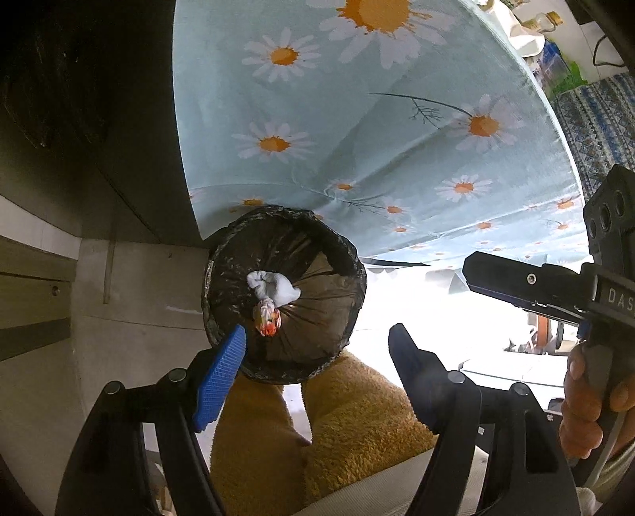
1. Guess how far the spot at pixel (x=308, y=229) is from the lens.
The spot at pixel (x=308, y=229) sits about 38.0 centimeters away.
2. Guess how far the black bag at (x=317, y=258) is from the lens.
The black bag at (x=317, y=258) sits about 43.1 centimeters away.
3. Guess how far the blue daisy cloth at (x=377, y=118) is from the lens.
The blue daisy cloth at (x=377, y=118) sits about 13.7 centimeters away.
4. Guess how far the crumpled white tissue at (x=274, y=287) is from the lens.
The crumpled white tissue at (x=274, y=287) sits about 42.7 centimeters away.
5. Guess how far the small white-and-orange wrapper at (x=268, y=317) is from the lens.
The small white-and-orange wrapper at (x=268, y=317) sits about 40.2 centimeters away.
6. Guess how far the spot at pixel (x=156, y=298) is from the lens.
The spot at pixel (x=156, y=298) sits about 68.3 centimeters away.
